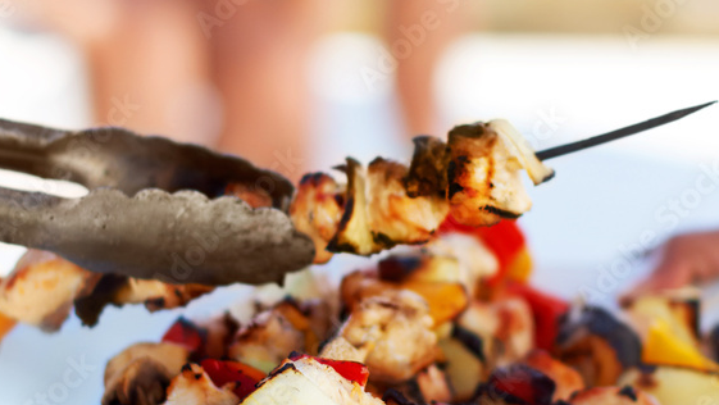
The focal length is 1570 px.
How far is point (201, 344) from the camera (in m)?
0.551
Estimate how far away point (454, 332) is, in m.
0.573
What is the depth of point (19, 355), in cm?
55.1
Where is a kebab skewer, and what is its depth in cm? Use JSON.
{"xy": [313, 217], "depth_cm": 51.4}
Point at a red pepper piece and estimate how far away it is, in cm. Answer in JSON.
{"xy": [495, 240], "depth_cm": 62.4}
